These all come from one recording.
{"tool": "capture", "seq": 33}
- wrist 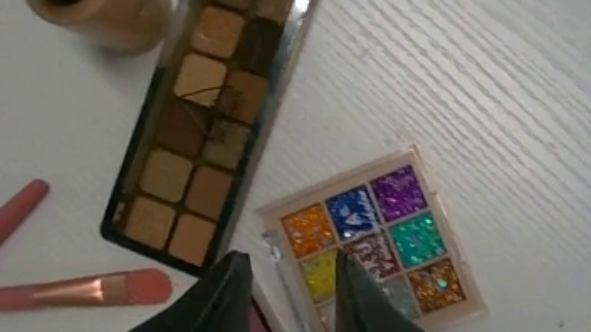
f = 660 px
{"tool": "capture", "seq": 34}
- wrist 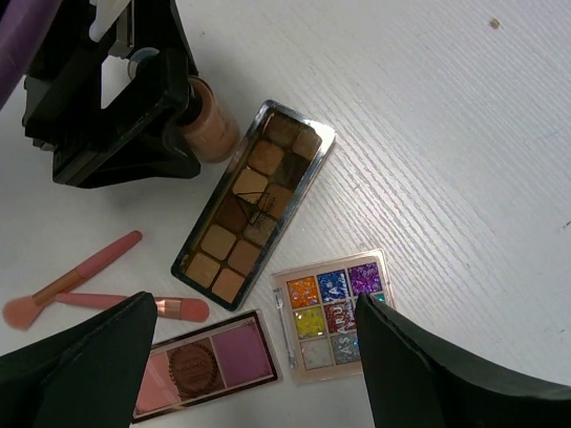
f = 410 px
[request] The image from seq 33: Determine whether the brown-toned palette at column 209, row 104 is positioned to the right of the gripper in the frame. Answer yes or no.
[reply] no
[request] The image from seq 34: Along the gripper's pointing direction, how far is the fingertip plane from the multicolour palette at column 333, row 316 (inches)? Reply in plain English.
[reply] About 1.9 inches.
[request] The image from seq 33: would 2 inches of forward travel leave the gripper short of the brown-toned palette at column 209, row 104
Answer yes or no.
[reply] yes
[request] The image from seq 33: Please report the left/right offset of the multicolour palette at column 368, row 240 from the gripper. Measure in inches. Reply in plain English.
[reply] Roughly 1.0 inches right for the multicolour palette at column 368, row 240.
